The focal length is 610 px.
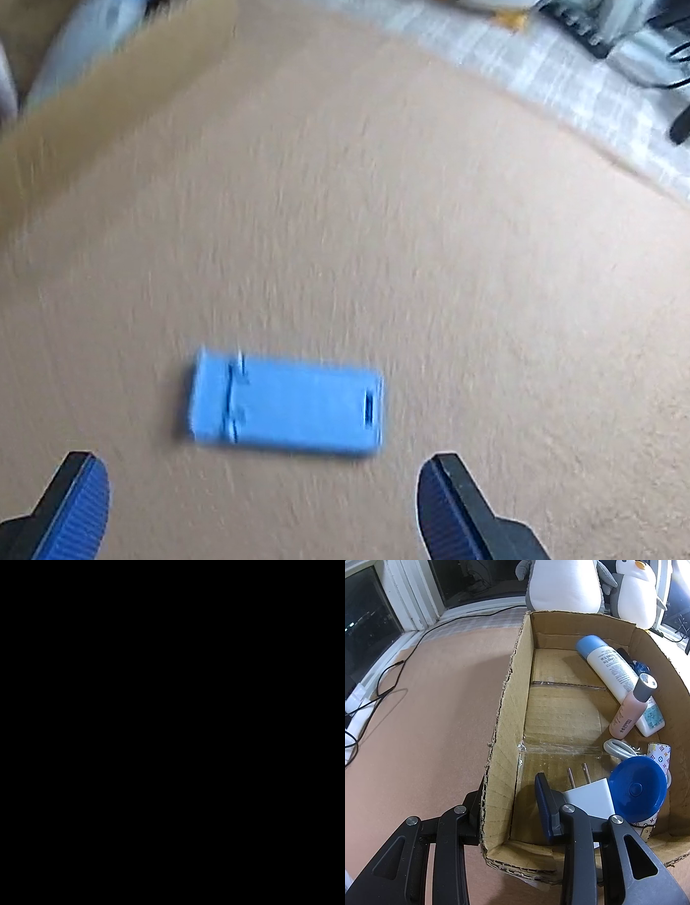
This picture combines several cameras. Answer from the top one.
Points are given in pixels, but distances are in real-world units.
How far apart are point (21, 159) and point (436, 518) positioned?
229 mm

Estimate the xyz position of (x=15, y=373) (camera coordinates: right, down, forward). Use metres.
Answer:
(-0.139, 0.039, 0.230)

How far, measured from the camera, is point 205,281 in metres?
0.270

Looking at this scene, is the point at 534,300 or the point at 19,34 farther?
the point at 19,34

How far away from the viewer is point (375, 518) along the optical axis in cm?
22.6

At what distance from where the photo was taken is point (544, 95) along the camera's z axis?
0.397m

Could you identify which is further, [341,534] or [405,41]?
[405,41]

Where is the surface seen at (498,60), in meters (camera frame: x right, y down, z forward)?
(0.113, -0.157, 0.410)

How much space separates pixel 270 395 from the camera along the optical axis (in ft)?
0.791

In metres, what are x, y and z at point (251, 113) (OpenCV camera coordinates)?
(-0.051, -0.095, 0.335)

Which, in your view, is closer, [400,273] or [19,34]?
[400,273]

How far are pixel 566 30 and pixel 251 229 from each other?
33.6cm

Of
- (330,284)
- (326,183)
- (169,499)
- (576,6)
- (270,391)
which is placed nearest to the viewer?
(169,499)

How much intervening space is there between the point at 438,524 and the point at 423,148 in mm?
266

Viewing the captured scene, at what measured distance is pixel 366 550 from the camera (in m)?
0.218

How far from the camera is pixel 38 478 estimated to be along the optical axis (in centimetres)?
20.9

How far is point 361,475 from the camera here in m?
0.235

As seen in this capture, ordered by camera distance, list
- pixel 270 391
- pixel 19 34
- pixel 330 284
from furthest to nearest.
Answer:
pixel 19 34
pixel 330 284
pixel 270 391

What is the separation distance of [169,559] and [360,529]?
74 millimetres

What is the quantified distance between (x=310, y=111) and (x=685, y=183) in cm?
26.5

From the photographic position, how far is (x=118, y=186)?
0.292m

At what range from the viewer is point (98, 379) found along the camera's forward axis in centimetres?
23.6
